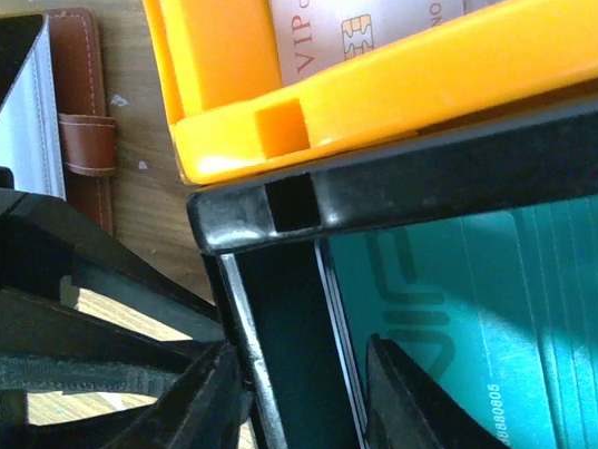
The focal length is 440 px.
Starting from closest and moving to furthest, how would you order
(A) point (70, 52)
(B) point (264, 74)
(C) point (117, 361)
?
(C) point (117, 361) < (B) point (264, 74) < (A) point (70, 52)

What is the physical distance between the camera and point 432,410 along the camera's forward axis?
6.4cm

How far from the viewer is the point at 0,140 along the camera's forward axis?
0.180 m

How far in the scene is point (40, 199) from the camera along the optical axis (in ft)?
0.424

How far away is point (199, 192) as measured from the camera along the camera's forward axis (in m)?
0.064

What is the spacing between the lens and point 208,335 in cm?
13.8

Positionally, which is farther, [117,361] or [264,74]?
[264,74]

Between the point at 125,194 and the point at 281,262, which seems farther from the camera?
the point at 125,194

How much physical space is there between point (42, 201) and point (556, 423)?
155 mm

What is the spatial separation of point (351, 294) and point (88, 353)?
0.235ft

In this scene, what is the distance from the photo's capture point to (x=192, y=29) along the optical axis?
10.0 centimetres

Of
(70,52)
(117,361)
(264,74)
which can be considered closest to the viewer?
(117,361)

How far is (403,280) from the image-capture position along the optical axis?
122mm

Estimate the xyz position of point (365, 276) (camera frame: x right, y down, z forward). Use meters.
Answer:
(0.020, 0.015, 0.128)

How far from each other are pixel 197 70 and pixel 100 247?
63mm

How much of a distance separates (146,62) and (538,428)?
170mm

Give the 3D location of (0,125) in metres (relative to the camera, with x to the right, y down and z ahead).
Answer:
(-0.123, -0.041, 0.178)

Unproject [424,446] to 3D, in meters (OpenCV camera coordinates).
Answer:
(0.017, 0.031, 0.061)

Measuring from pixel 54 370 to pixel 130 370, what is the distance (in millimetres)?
16

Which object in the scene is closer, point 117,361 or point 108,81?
point 117,361

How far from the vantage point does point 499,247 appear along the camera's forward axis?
10.8 cm

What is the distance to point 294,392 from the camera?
11.2cm

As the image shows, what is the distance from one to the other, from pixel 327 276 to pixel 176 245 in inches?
2.96
